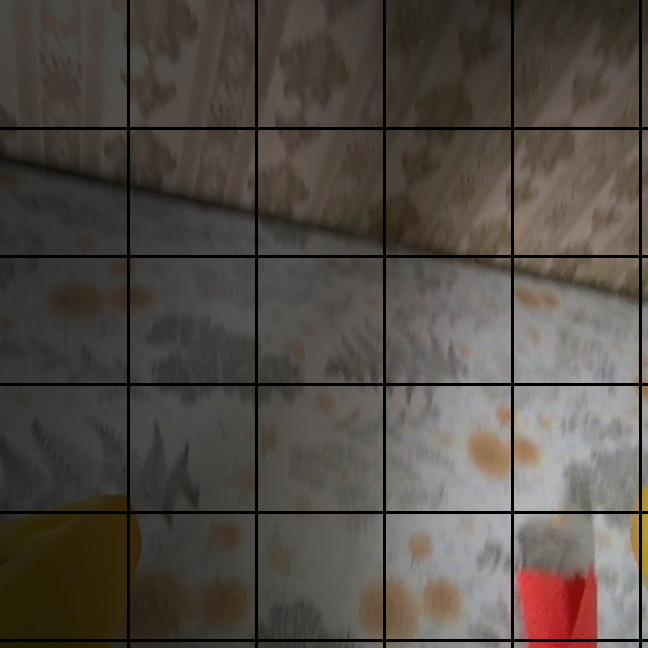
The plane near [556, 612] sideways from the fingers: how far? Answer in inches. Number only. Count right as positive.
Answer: 5.0
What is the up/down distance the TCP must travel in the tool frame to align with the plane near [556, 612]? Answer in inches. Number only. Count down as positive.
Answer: 10.8
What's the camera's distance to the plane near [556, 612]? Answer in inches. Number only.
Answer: 14.7
